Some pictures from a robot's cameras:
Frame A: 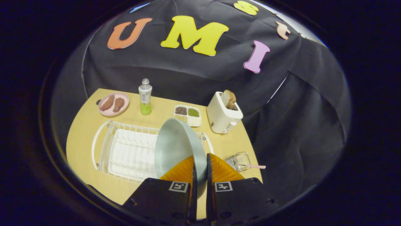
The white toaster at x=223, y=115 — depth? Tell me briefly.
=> About 50.0 cm.
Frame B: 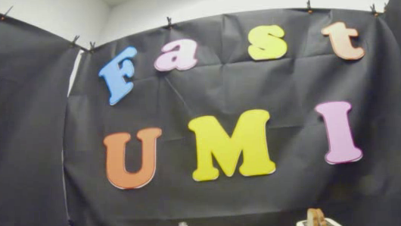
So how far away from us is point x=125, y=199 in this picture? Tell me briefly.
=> That's 103.6 cm.
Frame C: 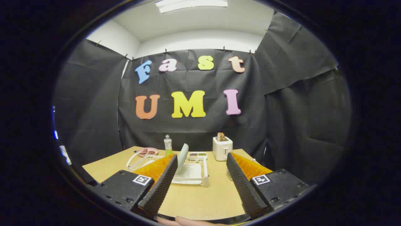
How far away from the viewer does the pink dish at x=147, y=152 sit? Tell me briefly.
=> Looks like 72.9 cm.
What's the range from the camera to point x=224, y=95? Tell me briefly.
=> Maybe 104.7 cm.
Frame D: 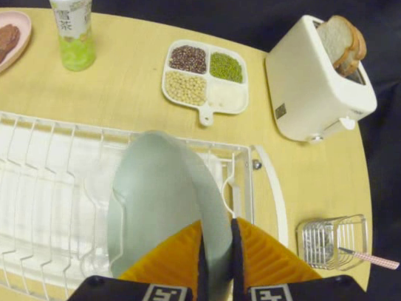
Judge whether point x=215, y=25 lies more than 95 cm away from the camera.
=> No.
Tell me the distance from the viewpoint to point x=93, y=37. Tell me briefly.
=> About 41.7 cm.
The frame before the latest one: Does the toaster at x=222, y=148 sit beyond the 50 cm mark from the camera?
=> Yes.
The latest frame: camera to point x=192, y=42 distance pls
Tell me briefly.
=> 49.3 cm from the camera.
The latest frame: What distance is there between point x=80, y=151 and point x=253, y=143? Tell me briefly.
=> It comes to 30.6 cm.
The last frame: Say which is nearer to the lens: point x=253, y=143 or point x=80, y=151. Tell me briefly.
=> Point x=80, y=151 is closest.
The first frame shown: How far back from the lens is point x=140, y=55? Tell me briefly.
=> I'd estimate 43.5 cm.
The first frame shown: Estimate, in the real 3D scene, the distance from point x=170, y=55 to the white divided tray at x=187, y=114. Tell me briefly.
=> I'd say 45.5 cm.
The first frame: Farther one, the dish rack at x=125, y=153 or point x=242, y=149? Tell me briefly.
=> Point x=242, y=149 is deeper.
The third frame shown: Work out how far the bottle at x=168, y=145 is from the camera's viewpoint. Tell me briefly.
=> Depth: 72.1 cm.
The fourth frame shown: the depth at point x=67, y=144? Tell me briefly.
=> I'd estimate 31.6 cm.
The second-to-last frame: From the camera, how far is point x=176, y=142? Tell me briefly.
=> Roughly 98.3 cm from the viewpoint.
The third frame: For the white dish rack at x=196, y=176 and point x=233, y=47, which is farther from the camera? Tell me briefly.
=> It would be point x=233, y=47.
